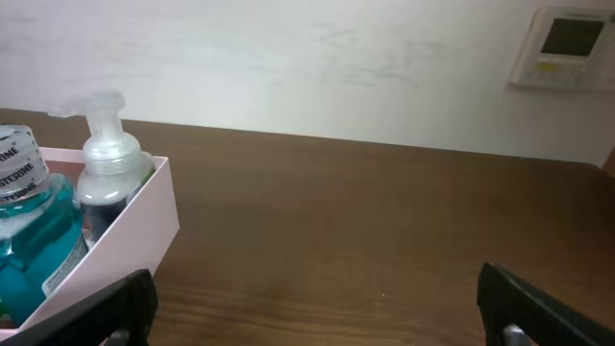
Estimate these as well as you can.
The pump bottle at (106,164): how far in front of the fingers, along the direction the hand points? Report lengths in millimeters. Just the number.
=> 153
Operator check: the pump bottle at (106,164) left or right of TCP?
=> left
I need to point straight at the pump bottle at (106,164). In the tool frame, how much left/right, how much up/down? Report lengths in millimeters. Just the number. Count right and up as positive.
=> (-159, -26)
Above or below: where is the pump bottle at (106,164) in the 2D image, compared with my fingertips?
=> above
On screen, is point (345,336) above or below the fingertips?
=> below
